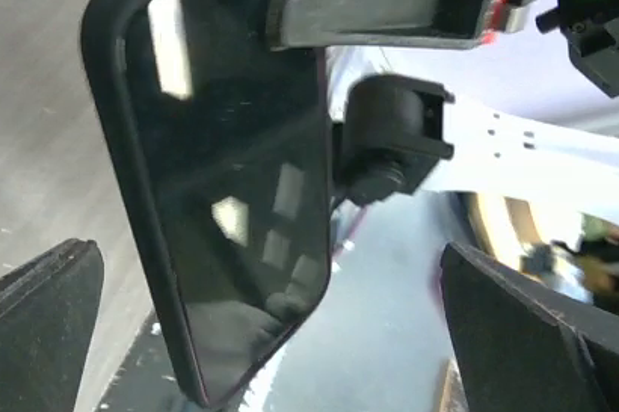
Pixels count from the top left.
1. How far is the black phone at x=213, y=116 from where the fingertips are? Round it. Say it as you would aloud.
four centimetres
